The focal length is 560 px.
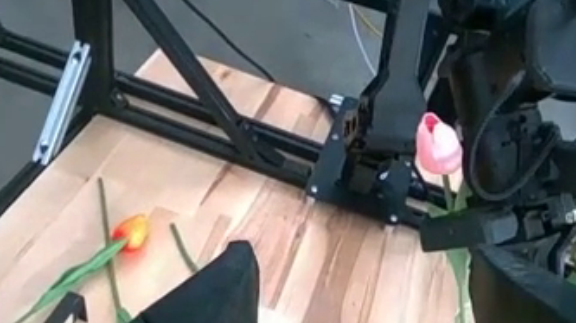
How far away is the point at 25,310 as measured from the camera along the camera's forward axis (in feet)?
1.815

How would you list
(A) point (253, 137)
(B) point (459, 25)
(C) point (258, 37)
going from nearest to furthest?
(B) point (459, 25) < (A) point (253, 137) < (C) point (258, 37)

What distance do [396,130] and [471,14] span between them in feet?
0.805

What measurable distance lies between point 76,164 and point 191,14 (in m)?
1.913

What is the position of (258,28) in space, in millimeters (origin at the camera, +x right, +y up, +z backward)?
(-126, 591, -2511)

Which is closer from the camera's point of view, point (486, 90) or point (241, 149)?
point (486, 90)

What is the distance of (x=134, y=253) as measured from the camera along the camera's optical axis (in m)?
0.620

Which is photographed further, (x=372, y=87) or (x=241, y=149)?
(x=241, y=149)

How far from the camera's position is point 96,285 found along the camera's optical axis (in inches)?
23.10

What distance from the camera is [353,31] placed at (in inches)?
103.69

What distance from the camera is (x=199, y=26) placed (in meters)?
2.437

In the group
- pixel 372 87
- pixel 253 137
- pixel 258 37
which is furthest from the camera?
pixel 258 37

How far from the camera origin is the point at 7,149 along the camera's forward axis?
5.910 ft

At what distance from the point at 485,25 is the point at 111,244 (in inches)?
16.79

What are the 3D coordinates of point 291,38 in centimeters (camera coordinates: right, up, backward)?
(2.0, 54.4, -250.2)

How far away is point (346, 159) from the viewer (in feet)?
2.320

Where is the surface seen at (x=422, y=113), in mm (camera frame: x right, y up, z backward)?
(149, 53, -612)

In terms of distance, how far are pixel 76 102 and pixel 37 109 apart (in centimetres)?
136.3

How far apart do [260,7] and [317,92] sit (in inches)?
24.67

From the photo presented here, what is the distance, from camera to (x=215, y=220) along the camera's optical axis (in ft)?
2.204

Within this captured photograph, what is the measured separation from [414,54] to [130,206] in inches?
14.40

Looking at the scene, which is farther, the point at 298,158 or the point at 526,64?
the point at 298,158

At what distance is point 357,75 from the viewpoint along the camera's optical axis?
2400 millimetres
